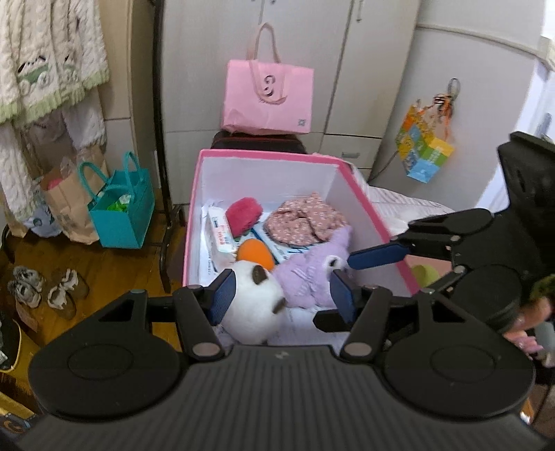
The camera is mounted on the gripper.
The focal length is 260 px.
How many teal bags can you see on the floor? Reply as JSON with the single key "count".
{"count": 1}
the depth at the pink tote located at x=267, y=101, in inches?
33.2
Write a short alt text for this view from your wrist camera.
Gripper over a pink-edged bin of soft items
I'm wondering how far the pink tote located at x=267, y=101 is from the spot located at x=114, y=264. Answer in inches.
37.8
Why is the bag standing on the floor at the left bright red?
The bag standing on the floor at the left is teal, not red.
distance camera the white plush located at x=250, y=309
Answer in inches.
8.6
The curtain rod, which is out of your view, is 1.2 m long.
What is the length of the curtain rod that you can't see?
1.2 m
